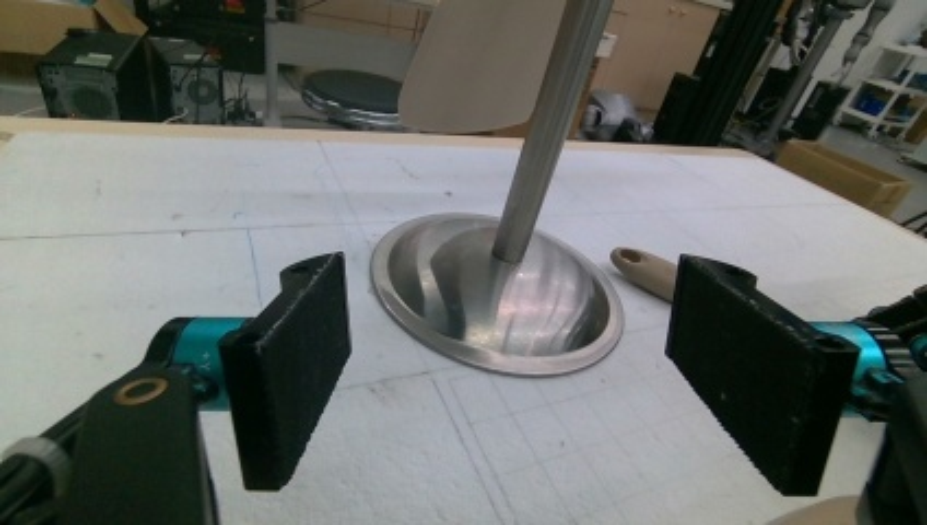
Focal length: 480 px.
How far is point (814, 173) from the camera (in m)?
1.987
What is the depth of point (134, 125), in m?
0.352
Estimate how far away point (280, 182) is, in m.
0.325
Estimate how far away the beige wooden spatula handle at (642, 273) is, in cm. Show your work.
Real span ≈ 2.3 cm
Edges: (637, 285), (652, 254)
Apparent span = √((652 - 637)² + (285 - 254)²) = 34 px
Distance from the camera = focal length × real span / apparent span = 480 × 2.3 / 34 = 32.5 cm
